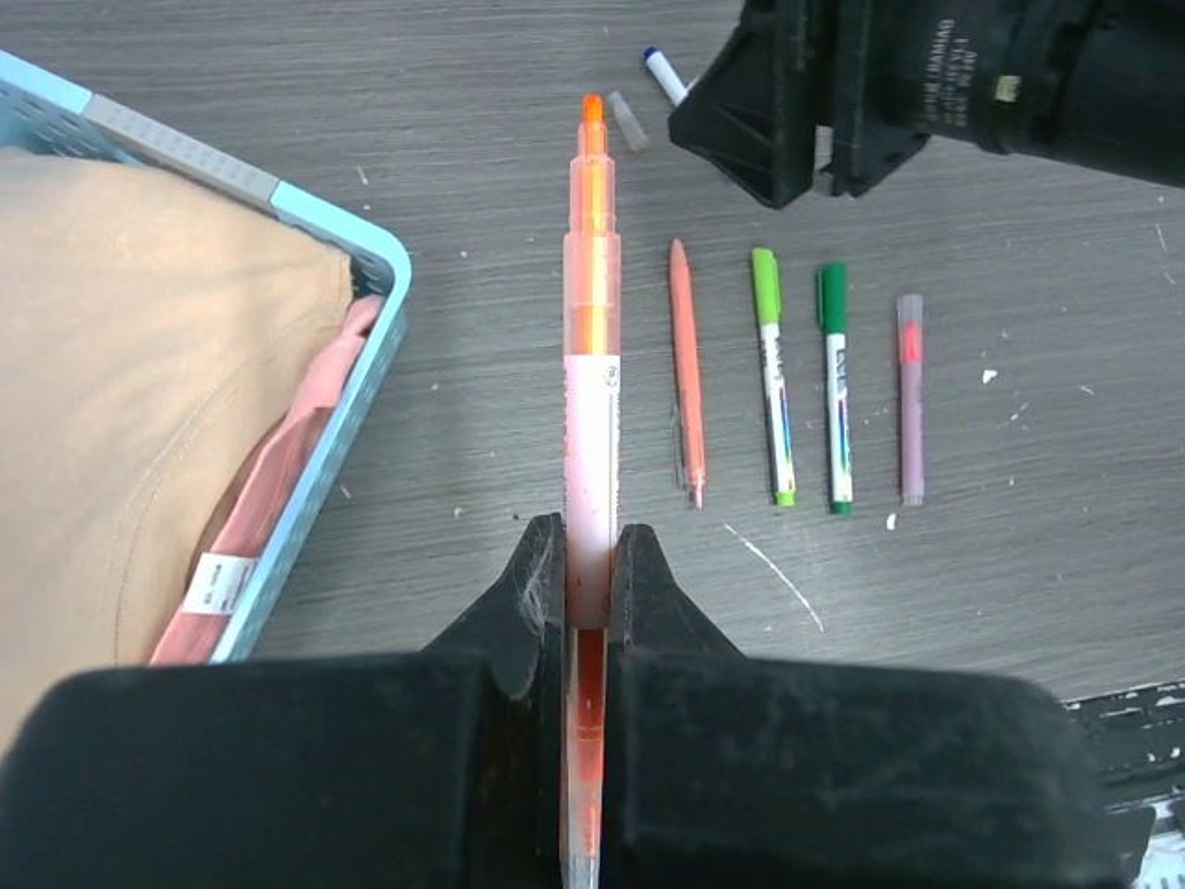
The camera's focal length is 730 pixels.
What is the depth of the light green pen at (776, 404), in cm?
39.6
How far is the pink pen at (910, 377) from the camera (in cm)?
41.2
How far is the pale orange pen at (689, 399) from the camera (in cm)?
39.3
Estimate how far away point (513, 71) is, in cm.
39.8
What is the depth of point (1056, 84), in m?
0.194
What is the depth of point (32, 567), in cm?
26.9
